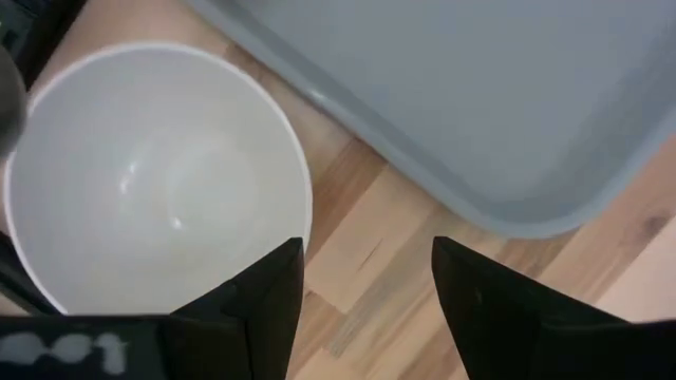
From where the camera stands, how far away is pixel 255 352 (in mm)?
60

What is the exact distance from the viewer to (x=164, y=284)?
0.722ft

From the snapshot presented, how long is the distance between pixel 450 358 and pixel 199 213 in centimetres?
20.9

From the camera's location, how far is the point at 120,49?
0.507 feet

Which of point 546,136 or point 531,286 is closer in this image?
point 531,286

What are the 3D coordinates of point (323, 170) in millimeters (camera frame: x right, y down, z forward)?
(-12, -16, 236)

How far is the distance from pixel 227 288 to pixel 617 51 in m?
0.276

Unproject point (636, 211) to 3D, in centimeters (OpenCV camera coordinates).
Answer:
(20.3, 1.3, 23.3)

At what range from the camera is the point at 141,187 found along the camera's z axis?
23.8cm

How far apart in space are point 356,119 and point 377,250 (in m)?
0.092

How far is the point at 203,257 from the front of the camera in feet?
0.801

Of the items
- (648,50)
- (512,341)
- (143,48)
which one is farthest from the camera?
(648,50)

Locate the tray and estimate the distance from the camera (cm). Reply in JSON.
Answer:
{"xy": [507, 95], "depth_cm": 22.5}

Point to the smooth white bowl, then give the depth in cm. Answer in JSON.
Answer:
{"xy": [148, 190], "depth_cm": 24.0}

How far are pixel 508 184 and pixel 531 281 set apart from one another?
173 mm

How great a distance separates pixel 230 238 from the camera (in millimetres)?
242

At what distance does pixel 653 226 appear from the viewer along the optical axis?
9.18 inches

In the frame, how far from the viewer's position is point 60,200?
0.185 meters

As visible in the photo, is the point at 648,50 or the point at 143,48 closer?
the point at 143,48
